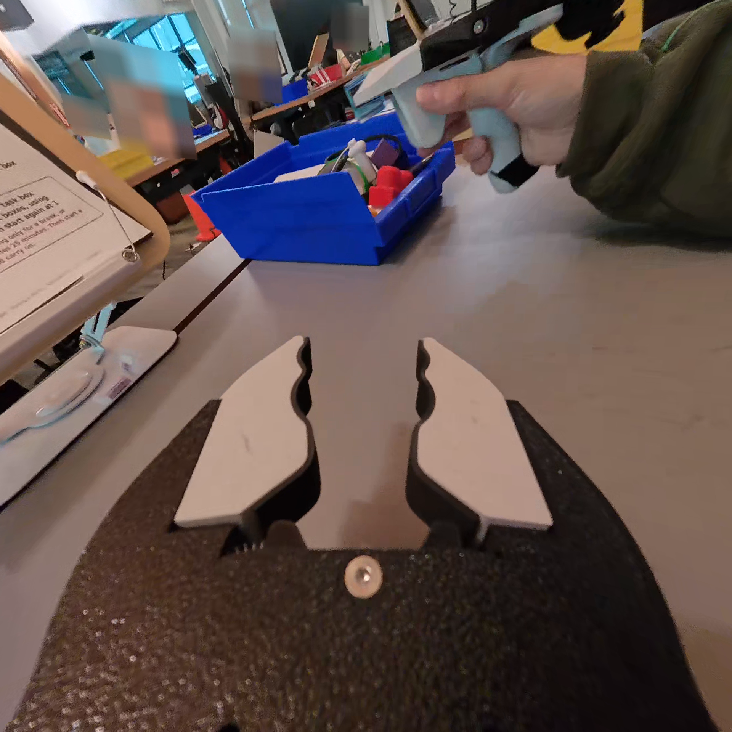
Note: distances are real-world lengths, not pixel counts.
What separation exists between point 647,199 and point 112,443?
0.475m

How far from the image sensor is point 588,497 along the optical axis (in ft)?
0.213

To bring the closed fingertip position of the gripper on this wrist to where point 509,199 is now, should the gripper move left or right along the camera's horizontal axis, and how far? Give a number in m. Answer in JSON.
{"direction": "right", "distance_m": 0.174}

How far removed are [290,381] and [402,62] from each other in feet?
0.813

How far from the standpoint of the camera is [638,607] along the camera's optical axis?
4.9cm

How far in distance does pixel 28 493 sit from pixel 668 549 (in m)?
0.431

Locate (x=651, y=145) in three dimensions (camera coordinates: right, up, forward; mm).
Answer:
(184, 142, 198)

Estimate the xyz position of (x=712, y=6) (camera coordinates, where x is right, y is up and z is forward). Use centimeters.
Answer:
(19.7, 20.5, 17.5)

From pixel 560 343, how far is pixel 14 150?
0.463 meters

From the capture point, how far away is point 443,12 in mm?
4733

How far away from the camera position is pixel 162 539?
0.189 feet

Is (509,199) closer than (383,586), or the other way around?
(383,586)

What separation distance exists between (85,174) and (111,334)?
8.44 inches

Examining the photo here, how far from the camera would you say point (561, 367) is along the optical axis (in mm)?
196

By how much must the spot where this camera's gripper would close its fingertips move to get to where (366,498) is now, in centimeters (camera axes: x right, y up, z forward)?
(0.1, -8.6, 3.2)

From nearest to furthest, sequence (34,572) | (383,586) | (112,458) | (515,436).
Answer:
(383,586) < (515,436) < (34,572) < (112,458)

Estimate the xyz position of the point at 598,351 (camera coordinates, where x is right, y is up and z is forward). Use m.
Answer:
(0.148, 0.009, 0.196)

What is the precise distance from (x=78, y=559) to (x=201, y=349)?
20.1 cm

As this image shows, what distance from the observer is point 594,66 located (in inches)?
7.64

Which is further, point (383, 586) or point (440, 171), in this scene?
point (440, 171)

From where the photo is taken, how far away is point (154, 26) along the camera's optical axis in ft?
16.061

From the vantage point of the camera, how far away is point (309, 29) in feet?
14.846

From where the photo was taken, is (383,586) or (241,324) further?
(241,324)

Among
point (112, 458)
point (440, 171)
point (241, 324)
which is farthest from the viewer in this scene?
point (440, 171)

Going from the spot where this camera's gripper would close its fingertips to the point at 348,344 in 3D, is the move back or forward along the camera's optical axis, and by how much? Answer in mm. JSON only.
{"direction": "forward", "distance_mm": 130}

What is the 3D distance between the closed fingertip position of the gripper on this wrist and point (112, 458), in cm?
25.8

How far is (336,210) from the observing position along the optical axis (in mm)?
312
